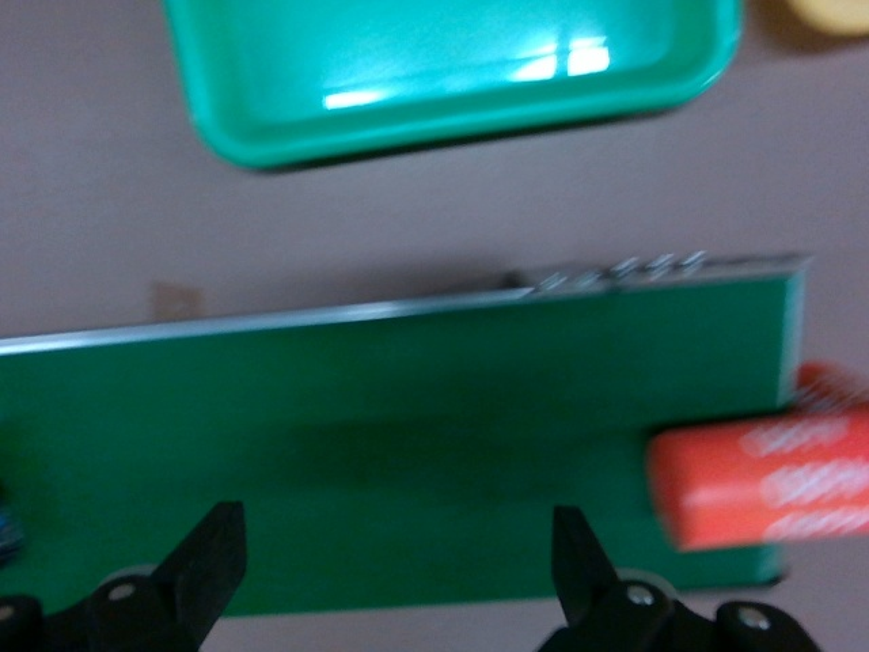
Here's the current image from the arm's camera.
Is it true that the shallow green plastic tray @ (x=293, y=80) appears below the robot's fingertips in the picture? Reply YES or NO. NO
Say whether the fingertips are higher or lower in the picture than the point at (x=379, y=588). higher
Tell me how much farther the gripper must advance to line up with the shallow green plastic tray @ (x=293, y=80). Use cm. 12.0 centimetres
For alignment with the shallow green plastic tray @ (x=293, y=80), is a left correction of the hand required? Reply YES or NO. YES
